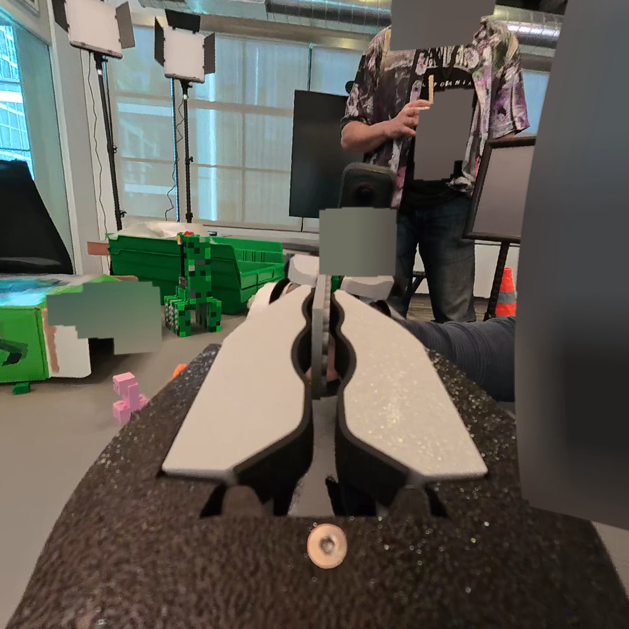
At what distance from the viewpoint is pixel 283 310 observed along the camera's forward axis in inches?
4.40

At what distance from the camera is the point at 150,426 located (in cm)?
7.3

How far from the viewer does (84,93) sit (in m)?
3.623

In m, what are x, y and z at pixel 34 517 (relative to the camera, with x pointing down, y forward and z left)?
(0.114, 0.191, 0.157)

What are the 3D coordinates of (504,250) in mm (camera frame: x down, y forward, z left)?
(-203, 1043, -611)

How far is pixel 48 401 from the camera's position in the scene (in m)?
0.309

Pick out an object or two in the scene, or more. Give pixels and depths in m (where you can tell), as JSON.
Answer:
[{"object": "person", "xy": [441, 176]}, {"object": "green bin", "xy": [245, 266]}, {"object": "table", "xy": [14, 497], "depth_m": 0.204}, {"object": "grey lego plate", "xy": [319, 348], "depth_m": 0.117}]

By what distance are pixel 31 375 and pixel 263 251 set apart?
20.42 inches

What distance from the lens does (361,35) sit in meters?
3.592

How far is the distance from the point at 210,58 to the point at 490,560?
7.821 feet

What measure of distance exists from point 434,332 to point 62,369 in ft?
1.223

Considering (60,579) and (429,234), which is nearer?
(60,579)

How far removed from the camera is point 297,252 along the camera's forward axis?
3045 mm

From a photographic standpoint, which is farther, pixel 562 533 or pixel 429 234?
pixel 429 234

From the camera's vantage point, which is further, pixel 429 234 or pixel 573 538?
pixel 429 234

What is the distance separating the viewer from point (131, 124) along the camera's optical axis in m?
3.867

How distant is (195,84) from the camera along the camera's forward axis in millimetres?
3767

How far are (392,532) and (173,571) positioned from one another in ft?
0.105
